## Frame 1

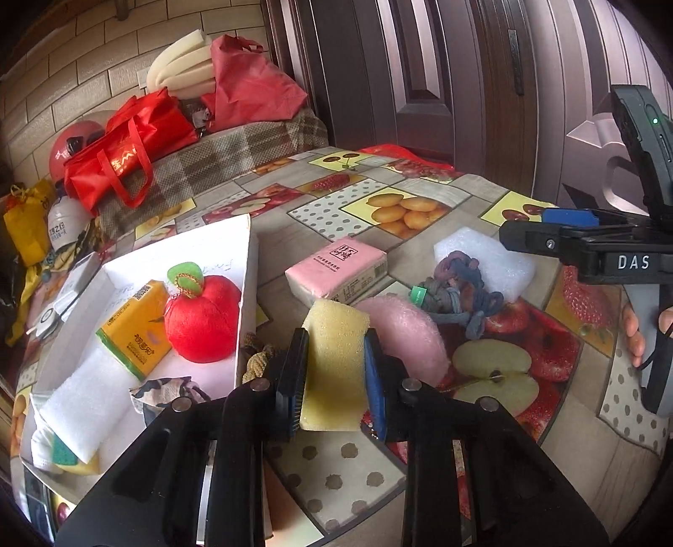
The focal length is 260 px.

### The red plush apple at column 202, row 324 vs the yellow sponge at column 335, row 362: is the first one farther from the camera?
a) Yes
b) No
a

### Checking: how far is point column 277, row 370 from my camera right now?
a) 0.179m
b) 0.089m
b

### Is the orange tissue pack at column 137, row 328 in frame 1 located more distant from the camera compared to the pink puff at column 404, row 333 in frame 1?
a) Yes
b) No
a

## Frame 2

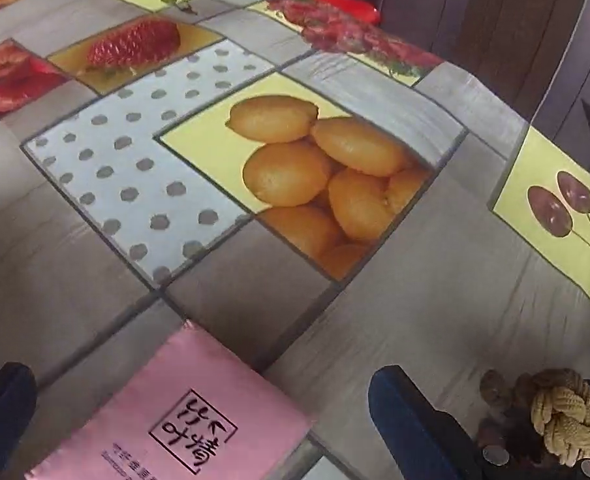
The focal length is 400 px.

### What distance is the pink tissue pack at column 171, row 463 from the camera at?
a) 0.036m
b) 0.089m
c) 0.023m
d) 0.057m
b

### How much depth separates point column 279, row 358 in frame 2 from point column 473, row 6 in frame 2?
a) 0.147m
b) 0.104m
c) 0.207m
c

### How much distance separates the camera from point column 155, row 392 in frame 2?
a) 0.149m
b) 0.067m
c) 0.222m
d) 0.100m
d

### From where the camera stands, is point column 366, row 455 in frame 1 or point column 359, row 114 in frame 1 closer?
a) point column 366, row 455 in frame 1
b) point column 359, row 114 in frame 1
a

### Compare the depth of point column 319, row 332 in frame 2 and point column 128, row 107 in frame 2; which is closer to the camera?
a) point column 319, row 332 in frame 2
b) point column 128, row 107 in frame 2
a

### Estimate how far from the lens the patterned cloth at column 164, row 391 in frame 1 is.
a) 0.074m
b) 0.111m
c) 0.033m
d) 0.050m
b

